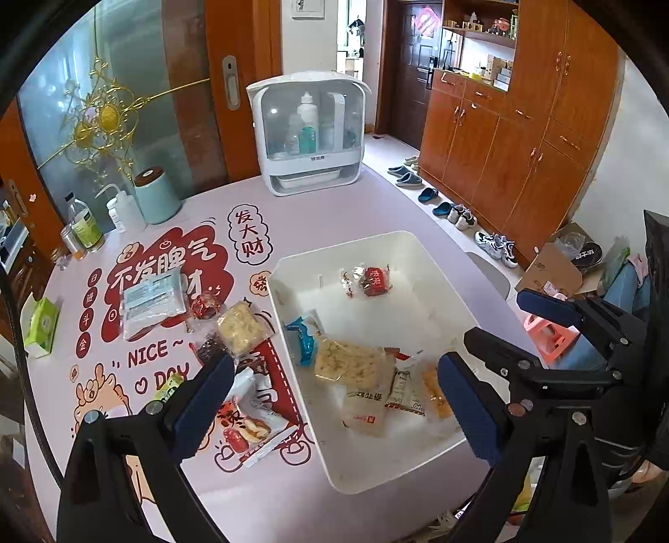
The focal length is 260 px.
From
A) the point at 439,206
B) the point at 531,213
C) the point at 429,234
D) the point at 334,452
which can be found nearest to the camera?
the point at 334,452

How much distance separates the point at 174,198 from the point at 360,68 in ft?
9.622

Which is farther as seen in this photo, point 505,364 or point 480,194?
point 480,194

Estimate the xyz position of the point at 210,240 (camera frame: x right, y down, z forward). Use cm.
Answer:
(-26.8, -9.5, 51.8)

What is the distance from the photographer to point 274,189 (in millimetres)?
588

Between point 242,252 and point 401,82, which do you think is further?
point 401,82

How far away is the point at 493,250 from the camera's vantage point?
1.494 metres

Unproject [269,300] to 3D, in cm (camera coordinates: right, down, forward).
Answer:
(-10.7, 3.0, 42.3)

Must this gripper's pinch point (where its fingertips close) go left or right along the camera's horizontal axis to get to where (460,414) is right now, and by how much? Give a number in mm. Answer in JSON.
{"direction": "right", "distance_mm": 51}

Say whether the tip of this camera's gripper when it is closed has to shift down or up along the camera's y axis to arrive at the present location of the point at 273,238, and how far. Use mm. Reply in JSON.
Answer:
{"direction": "up", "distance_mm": 128}

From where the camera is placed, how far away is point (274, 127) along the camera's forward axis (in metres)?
0.480

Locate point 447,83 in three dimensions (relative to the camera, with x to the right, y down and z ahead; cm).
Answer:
(87.0, -151.6, 136.7)

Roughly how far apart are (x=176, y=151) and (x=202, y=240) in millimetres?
328

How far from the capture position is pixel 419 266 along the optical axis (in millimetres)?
405

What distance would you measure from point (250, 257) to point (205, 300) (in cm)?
13.5

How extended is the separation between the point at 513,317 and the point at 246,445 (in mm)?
493

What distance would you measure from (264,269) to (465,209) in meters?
1.767

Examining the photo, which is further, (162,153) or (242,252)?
(162,153)

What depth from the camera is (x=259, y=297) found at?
428mm

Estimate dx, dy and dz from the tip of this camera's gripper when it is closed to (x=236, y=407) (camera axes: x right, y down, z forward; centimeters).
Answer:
(-11.2, 11.0, 12.9)

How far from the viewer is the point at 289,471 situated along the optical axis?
260mm

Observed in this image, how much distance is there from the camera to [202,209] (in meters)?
0.593

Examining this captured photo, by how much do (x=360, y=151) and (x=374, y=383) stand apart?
1.742 feet

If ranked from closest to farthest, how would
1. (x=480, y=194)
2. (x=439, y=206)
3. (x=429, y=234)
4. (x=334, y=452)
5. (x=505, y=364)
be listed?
1. (x=505, y=364)
2. (x=334, y=452)
3. (x=429, y=234)
4. (x=480, y=194)
5. (x=439, y=206)

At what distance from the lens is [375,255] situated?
1.386 feet

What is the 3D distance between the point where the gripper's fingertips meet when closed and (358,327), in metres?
0.267

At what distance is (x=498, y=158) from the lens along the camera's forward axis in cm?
132.9
